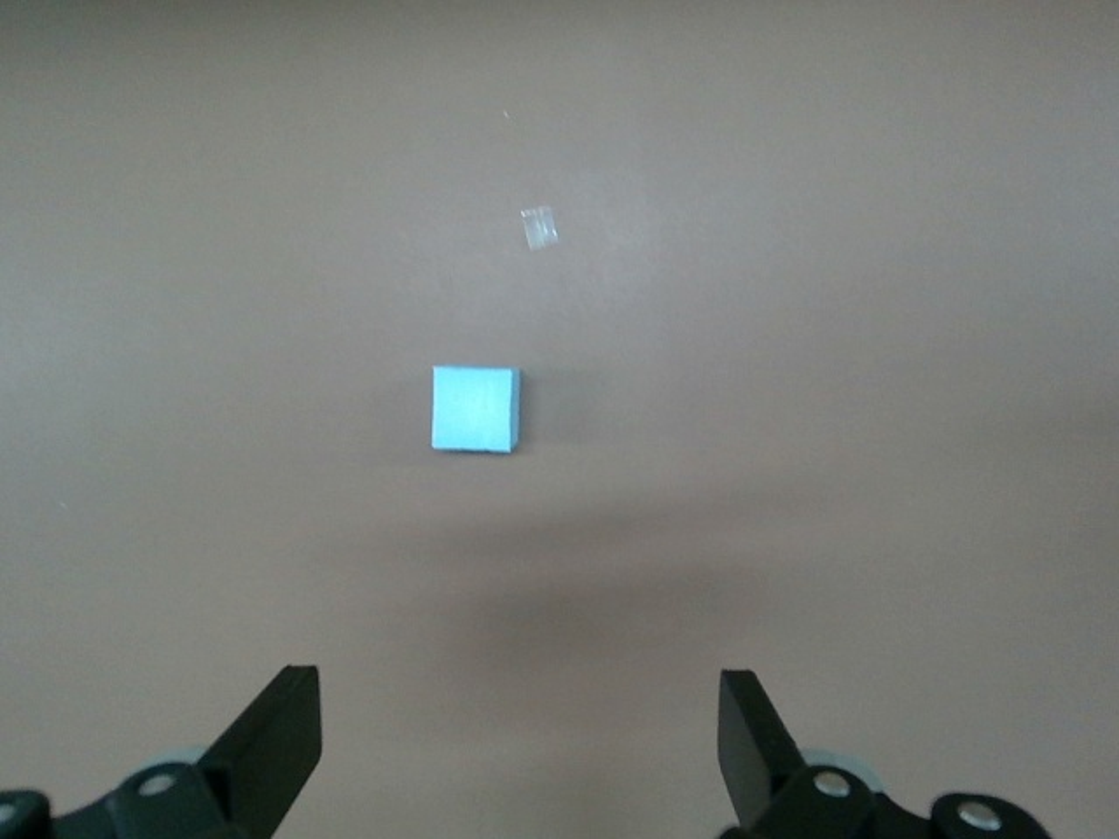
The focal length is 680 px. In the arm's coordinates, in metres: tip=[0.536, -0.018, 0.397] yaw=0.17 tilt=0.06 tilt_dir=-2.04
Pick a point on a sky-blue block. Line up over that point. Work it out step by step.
Sky-blue block: at (476, 401)
Going straight down, the gripper lands at: (570, 436)
Gap right in the picture ≈ -0.068 m
Gap up in the picture ≈ 0.035 m
Picture right, in the arm's axes = (cos(yaw), sin(yaw)) = (cos(0.17), sin(0.17)) = (0.986, 0.169)
Picture up, in the arm's axes = (-sin(yaw), cos(yaw)) = (-0.169, 0.986)
Move = gap right × picture right + gap up × picture up = -0.068 × (0.986, 0.169) + 0.035 × (-0.169, 0.986) = (-0.073, 0.023) m
New position = tip + move = (0.536, -0.018) + (-0.073, 0.023) = (0.463, 0.005) m
Distance to move = √((-0.073)² + 0.023²) = 0.077 m
Lined up before the move (within 0.02 m)? 0.077 ≥ 0.02, so no
